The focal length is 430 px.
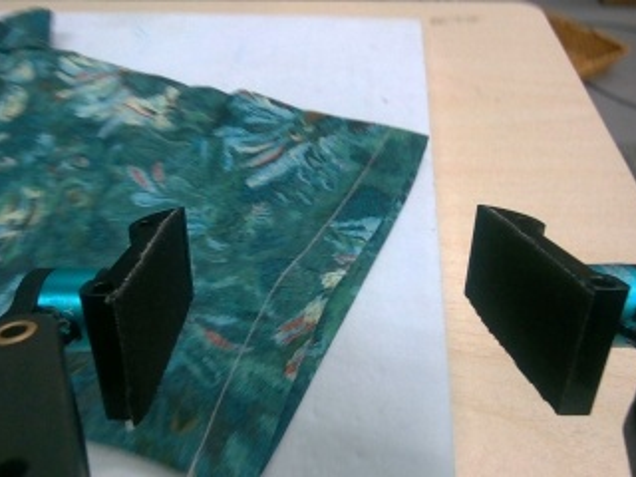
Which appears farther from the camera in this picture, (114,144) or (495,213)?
(114,144)

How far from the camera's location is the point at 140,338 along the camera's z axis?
0.251ft

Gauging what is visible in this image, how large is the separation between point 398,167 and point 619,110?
157.8 cm

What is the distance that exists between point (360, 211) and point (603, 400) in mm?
115

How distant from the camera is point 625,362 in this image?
17.3 cm

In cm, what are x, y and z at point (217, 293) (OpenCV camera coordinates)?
(-3.9, 2.1, 16.7)

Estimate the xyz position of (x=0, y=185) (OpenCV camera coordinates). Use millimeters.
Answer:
(-162, -27, 208)

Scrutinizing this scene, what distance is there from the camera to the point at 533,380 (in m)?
0.09

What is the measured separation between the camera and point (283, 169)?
213 millimetres

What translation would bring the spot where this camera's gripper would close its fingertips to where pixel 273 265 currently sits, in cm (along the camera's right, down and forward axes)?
(-1.9, 0.5, 6.4)

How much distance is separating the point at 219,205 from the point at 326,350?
85mm

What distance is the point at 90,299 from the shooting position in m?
0.07

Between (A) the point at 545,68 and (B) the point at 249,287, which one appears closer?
(B) the point at 249,287

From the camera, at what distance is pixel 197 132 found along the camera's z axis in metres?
0.23

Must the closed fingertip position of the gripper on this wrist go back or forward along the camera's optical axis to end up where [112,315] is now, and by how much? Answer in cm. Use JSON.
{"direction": "back", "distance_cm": 4.5}

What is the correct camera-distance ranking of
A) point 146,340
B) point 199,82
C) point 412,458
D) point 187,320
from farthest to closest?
point 199,82
point 187,320
point 412,458
point 146,340

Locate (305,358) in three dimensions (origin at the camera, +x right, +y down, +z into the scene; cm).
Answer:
(-0.5, 4.3, 15.4)

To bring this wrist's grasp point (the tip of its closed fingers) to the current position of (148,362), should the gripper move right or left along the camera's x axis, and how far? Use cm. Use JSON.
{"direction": "left", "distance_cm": 3.2}

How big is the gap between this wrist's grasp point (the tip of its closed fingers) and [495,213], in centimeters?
4.3

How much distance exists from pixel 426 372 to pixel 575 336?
82mm

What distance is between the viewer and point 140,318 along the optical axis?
3.02 inches

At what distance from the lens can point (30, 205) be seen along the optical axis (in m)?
0.20

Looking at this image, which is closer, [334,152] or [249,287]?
[249,287]

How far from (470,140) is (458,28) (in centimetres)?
15.1

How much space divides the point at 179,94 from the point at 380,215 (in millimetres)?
143

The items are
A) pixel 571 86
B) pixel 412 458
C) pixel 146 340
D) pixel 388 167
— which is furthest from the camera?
pixel 571 86

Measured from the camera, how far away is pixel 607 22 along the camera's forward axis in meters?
1.82
